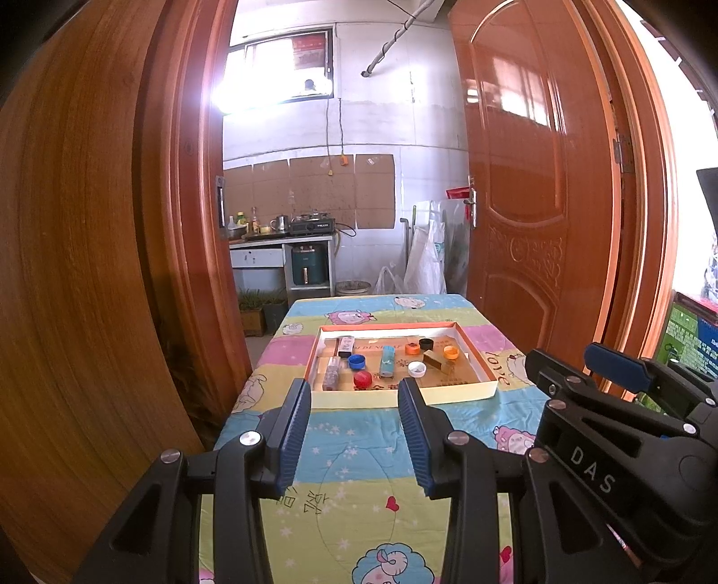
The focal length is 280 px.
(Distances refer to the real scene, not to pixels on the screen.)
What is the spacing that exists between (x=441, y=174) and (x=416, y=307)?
6.311ft

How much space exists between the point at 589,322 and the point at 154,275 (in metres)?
0.903

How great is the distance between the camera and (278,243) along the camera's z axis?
1834 mm

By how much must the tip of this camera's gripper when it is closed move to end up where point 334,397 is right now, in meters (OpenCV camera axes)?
(-0.031, 0.084, 0.251)

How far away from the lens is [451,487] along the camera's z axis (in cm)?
6.5

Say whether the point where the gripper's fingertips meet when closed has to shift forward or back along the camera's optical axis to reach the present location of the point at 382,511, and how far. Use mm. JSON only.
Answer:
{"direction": "forward", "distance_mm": 99}

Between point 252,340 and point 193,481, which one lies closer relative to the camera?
point 193,481

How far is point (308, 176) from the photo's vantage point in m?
2.130

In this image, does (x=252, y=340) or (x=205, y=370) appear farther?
(x=252, y=340)

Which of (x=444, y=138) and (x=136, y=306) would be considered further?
(x=444, y=138)

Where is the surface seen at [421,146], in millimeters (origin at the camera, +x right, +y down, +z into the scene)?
(569, -1468, 2047)

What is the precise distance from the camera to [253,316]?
201.7 cm

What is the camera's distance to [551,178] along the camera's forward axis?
1.930 ft

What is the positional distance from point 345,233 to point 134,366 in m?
2.189

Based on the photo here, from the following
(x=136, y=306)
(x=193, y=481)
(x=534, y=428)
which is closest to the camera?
(x=193, y=481)

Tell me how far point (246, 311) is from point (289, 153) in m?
1.398

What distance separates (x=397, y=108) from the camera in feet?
6.287

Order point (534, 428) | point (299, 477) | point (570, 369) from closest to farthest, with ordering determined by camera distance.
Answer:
point (570, 369), point (299, 477), point (534, 428)

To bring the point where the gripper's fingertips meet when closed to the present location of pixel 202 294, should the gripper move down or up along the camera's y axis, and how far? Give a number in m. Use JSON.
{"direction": "up", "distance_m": 0.062}

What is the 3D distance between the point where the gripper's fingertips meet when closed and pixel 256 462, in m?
0.068

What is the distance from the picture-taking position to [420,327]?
585mm

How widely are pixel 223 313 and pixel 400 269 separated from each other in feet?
6.852

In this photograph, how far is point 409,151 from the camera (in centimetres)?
206.6

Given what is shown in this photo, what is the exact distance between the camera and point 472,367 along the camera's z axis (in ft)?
1.525

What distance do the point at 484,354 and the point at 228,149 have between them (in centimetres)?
259.8

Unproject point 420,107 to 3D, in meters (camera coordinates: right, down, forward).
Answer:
(0.573, -1.849, 1.909)

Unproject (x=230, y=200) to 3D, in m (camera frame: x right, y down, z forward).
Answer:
(-1.145, -1.033, 2.169)
